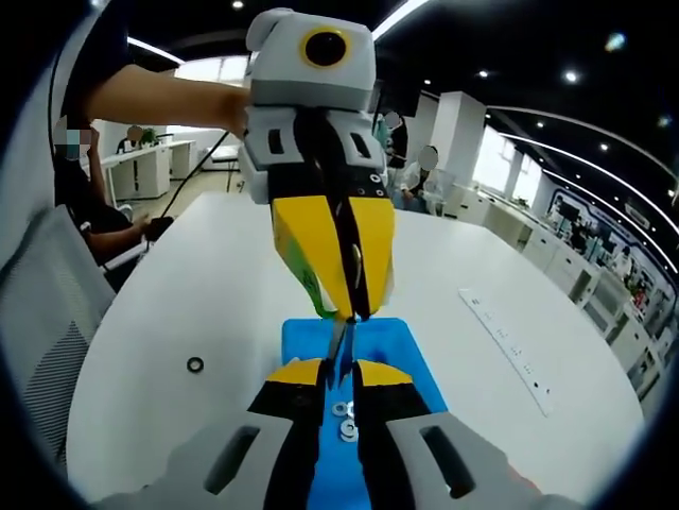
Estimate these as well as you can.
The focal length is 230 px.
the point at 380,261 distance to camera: 0.085 m
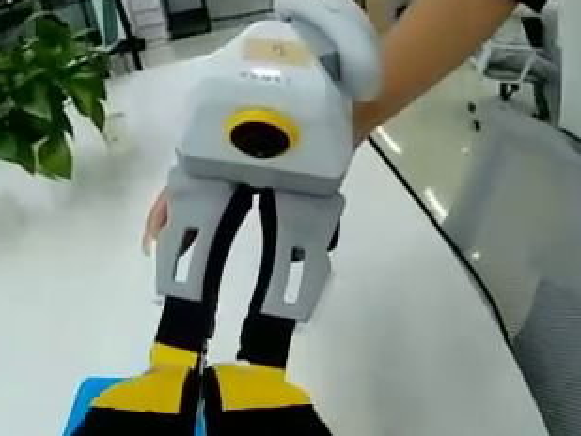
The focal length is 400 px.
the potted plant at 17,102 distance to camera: 0.461 m
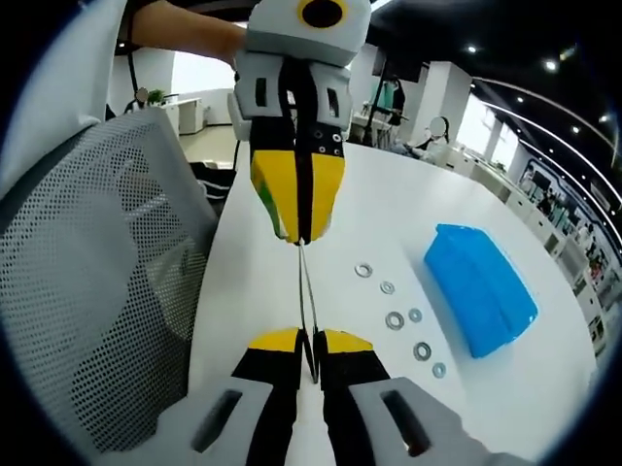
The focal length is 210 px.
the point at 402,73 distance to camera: 1.208 m
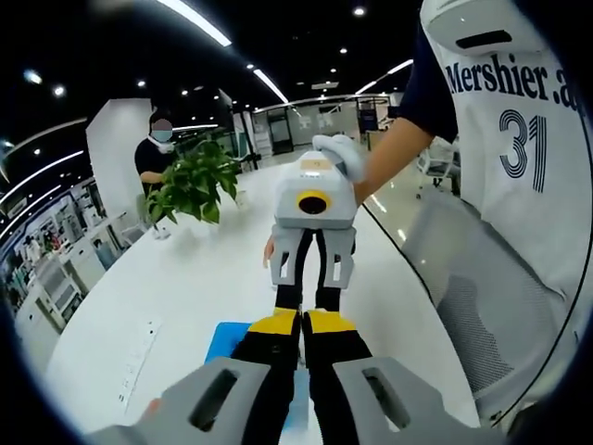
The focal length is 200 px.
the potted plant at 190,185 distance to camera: 0.532 m
